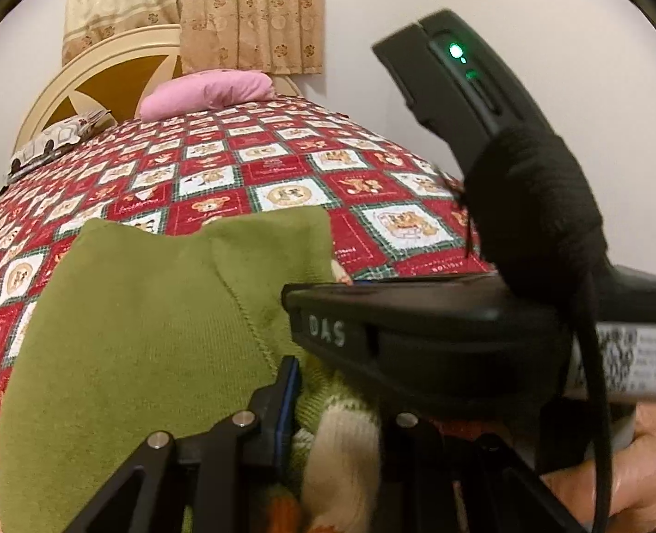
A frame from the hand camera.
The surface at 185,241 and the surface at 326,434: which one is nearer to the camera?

Pretty sure it's the surface at 326,434.

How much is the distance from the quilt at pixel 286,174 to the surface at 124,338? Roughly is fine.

About 30 centimeters, straight-line.

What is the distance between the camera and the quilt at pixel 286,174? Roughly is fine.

I'd estimate 36 centimeters.

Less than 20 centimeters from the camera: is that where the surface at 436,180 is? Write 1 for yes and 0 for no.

0

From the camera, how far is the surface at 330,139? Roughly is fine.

The surface at 330,139 sits about 51 centimeters away.

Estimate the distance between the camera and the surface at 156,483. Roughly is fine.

That's 4 centimeters.

